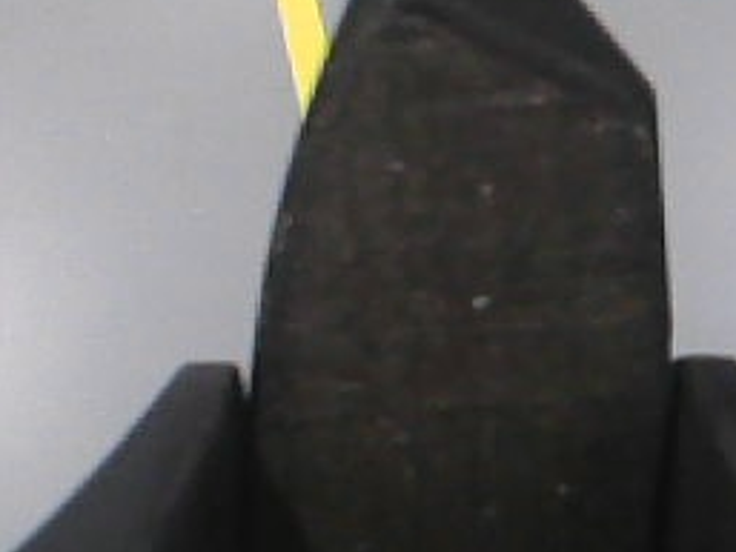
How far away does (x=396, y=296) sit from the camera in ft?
0.409

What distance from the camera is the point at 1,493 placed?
4.473 ft

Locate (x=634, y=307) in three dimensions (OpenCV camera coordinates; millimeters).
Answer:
(23, 3, 124)

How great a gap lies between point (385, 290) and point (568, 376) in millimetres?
18

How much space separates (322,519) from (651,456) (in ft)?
0.100

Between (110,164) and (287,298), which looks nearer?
(287,298)

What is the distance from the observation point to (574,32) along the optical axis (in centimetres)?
13.2

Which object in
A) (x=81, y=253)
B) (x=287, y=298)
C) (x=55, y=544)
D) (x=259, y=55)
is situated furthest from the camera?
(x=259, y=55)

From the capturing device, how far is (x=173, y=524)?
0.092 metres

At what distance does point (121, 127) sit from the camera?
1756 millimetres

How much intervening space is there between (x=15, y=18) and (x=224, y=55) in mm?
309

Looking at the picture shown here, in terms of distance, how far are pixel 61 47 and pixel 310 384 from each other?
6.021ft

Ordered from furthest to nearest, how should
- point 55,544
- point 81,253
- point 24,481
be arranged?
point 81,253
point 24,481
point 55,544

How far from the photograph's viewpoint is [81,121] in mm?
1769

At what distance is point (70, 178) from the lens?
1690 millimetres

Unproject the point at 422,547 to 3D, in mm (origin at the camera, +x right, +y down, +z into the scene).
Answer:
(5, 24, 128)

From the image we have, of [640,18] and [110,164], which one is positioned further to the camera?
[640,18]

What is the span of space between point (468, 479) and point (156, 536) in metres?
0.042

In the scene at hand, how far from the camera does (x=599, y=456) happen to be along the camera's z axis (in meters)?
0.126

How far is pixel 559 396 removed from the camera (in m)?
0.124

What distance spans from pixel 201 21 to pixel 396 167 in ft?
6.051

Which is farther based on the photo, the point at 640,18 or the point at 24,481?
the point at 640,18

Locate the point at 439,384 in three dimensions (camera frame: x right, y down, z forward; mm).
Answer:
(6, 9, 125)
